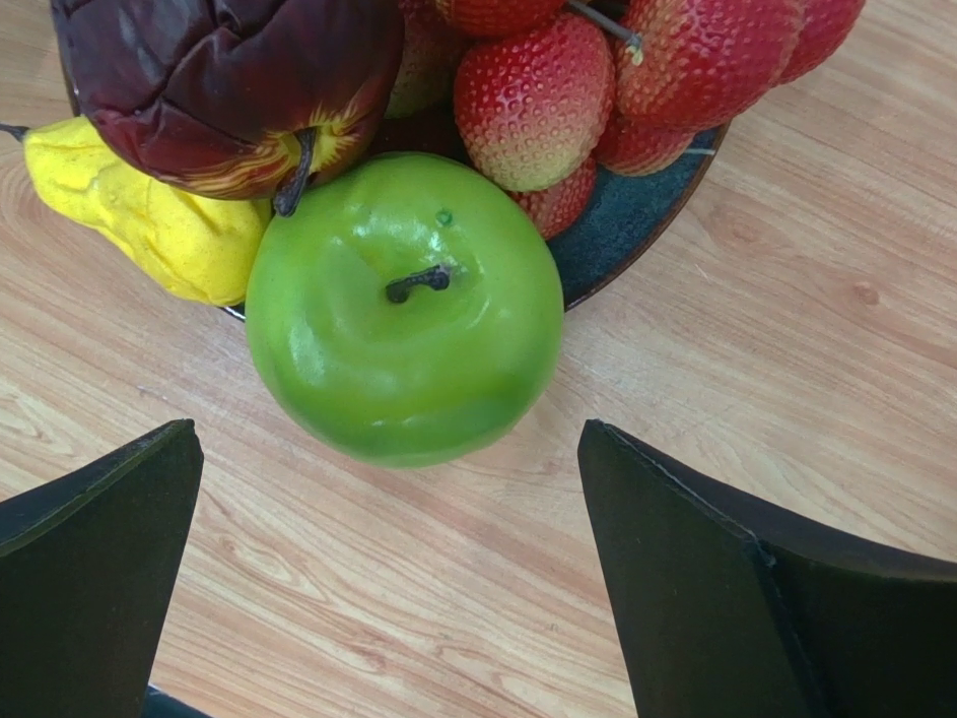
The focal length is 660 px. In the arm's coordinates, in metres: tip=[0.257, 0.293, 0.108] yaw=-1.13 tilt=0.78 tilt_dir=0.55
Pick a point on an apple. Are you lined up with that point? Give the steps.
Apple: pixel (405, 306)
Going straight down, the gripper lands at: (388, 438)
Error right in the picture ≈ 0.004 m
Error up in the picture ≈ 0.030 m
Picture right, in the arm's axes = (cos(yaw), sin(yaw)) = (cos(-1.13), sin(-1.13)) = (0.427, -0.904)
Picture up, in the arm's axes = (-sin(yaw), cos(yaw)) = (0.904, 0.427)
Move = error right × picture right + error up × picture up = 0.004 × (0.427, -0.904) + 0.030 × (0.904, 0.427) = (0.029, 0.009) m
Target = tip + move = (0.257, 0.293) + (0.029, 0.009) = (0.286, 0.302) m
Distance to move = √(0.029² + 0.009²) = 0.030 m
Lined up (within 0.02 m)? 0.030 ≥ 0.02, so no
